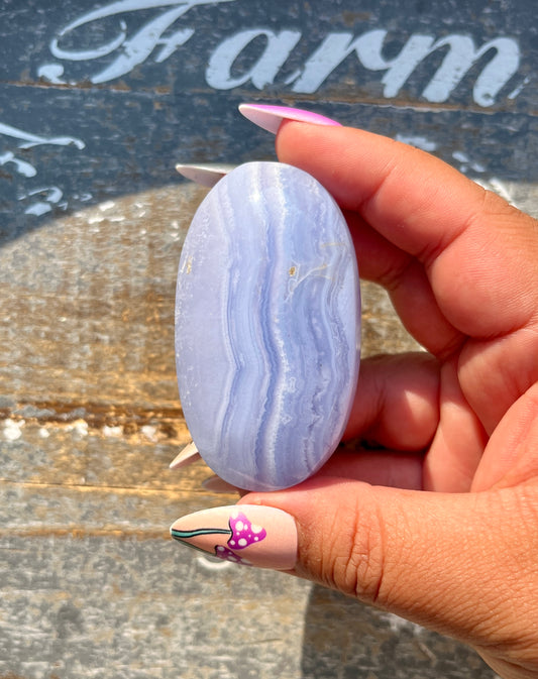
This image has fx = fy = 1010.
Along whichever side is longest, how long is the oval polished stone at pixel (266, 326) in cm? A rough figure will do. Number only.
7
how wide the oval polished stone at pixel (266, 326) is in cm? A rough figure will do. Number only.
4
